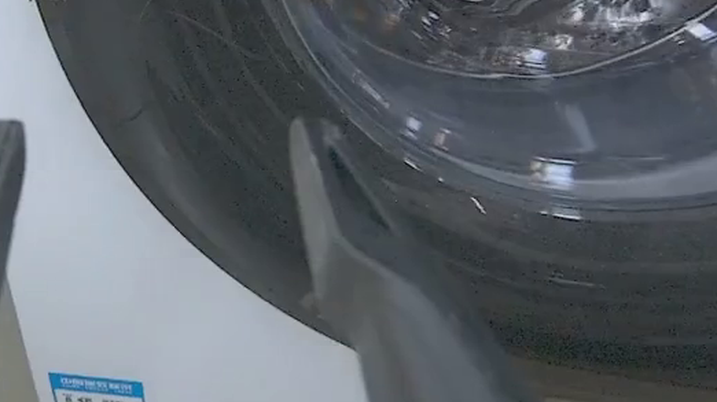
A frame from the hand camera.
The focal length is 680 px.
**I wonder if pixel 100,14 is further away from the camera than pixel 585,2. Reply YES or NO.**
NO

**Estimate the camera's range to pixel 540,345.**
37.1 centimetres

**Tell me if pixel 254,397 is nearer to the camera than 71 centimetres. Reply YES or NO.**
YES

**camera to pixel 661,104 distance pls**
38.6 centimetres

**Order pixel 187,379 and pixel 217,181 by distance to the camera: which is closest?**
Pixel 217,181

**How much is the distance from pixel 661,104 to pixel 187,379?**
32.3 centimetres

